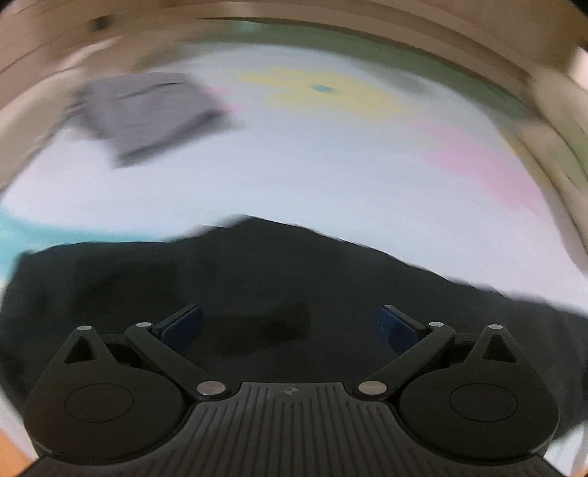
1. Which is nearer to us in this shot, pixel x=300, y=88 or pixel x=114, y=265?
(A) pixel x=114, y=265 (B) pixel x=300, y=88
(A) pixel x=114, y=265
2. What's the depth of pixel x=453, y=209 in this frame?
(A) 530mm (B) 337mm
(B) 337mm
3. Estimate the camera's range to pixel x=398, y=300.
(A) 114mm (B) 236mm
(B) 236mm
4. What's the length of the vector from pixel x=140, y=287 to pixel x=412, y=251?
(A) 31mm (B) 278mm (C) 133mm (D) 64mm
(B) 278mm
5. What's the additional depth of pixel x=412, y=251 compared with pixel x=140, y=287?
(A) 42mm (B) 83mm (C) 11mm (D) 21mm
(B) 83mm
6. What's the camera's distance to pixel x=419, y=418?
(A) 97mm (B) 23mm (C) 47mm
(C) 47mm
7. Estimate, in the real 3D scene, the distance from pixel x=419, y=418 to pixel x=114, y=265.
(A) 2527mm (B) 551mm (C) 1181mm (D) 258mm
(D) 258mm
